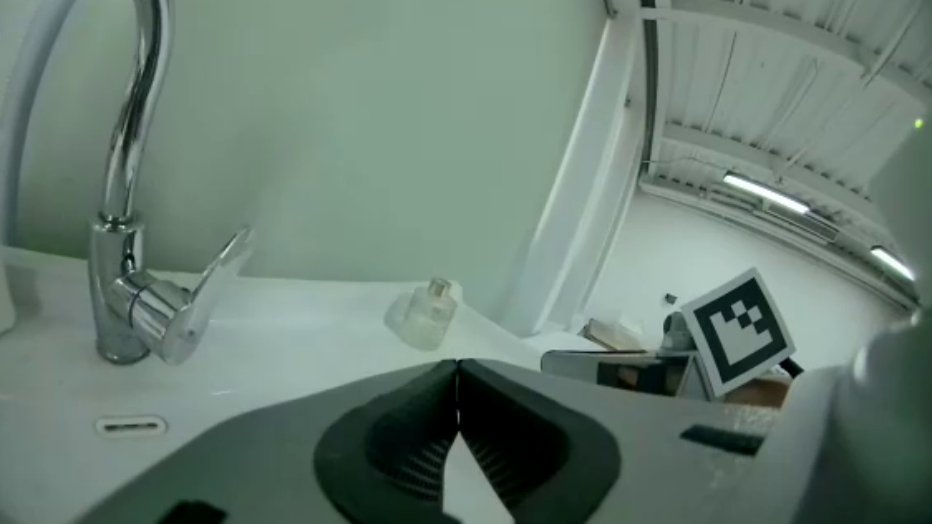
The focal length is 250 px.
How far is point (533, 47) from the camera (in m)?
0.680
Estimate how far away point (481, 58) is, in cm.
53.9
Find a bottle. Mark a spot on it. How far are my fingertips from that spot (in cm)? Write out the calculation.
Where the fingertips would meet: pixel (468, 353), depth ≈ 11.0 cm
Bottle: pixel (428, 312), depth ≈ 33.7 cm
Ahead = object depth − fingertip depth = 33.7 − 11.0 = 22.7 cm
Right of the fingertips ≈ -4.0 cm
Down from the fingertips ≈ 4.9 cm
Total distance = √(ahead² + right² + down²) = √(22.7² + (-4.0)² + 4.9²) = 23.6 cm
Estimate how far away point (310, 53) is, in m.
0.287
